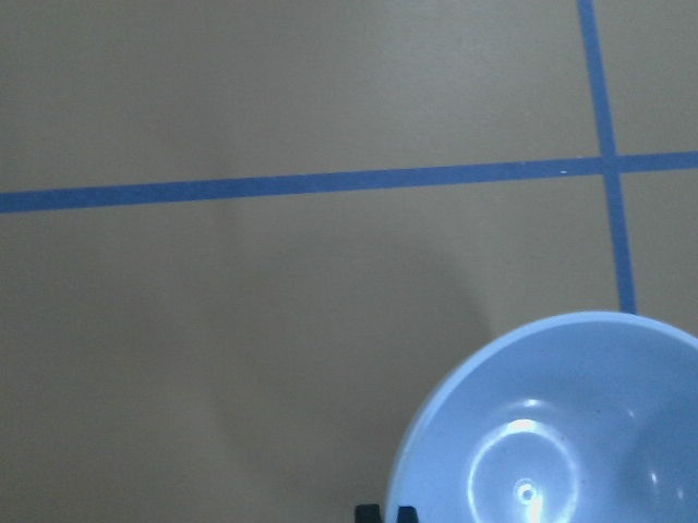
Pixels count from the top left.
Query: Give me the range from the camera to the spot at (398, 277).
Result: 26.0 centimetres
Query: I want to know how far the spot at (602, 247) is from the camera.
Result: 27.7 centimetres
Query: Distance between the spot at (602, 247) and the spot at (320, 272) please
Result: 15.5 centimetres
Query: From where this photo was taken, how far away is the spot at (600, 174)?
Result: 28.1 centimetres
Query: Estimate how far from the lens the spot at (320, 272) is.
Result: 25.5 centimetres
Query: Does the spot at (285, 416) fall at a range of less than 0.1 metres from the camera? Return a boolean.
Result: false
